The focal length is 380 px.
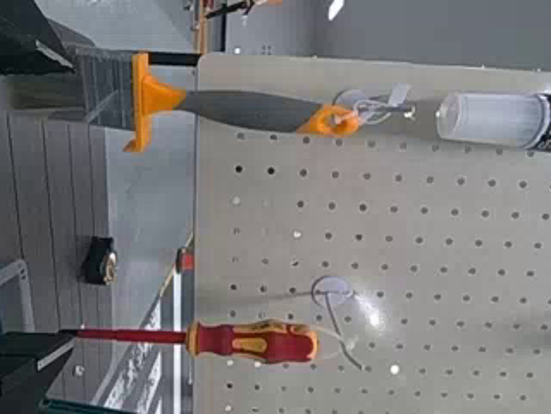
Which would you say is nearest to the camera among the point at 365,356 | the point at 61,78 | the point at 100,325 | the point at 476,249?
the point at 61,78

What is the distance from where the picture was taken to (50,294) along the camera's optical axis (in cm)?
59.8

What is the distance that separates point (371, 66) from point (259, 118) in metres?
0.14

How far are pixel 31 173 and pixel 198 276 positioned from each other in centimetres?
35.3

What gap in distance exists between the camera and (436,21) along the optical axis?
344.8cm

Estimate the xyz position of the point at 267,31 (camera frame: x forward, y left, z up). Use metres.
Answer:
(5.870, 0.135, 2.742)

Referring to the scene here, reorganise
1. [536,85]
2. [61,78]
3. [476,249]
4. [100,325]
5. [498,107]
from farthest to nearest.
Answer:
1. [100,325]
2. [476,249]
3. [536,85]
4. [498,107]
5. [61,78]

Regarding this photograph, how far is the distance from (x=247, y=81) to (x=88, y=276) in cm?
60.4

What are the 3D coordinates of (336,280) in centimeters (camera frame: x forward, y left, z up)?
(36.8, -5.8, -7.2)

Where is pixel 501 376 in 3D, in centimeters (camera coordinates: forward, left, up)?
(41.0, -24.0, -18.2)

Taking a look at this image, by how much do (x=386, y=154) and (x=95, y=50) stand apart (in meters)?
0.24

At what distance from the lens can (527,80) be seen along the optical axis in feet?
1.09

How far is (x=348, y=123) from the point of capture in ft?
0.78

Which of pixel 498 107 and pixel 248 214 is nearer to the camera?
pixel 498 107

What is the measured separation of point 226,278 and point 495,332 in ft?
0.92

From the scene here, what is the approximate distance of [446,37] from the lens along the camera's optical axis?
11.088 feet

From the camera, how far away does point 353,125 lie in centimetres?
24.0

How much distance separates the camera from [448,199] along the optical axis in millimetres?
355

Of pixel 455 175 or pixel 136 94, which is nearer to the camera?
pixel 136 94

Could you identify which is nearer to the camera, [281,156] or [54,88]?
[54,88]

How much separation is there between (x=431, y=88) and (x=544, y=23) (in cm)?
347.2

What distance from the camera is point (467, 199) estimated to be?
35.6 centimetres

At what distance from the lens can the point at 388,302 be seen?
0.38 m
